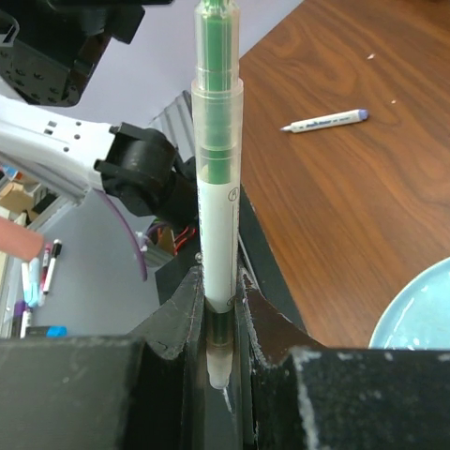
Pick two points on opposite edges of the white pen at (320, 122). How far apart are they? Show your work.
Physical size ≈ 10.9 cm
Opposite edges: (282, 130), (368, 113)
Size in pixels = √((368 - 282)² + (130 - 113)²) = 88 px
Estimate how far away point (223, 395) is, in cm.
35.8
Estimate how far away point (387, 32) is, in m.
0.443
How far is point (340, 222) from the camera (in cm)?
36.9
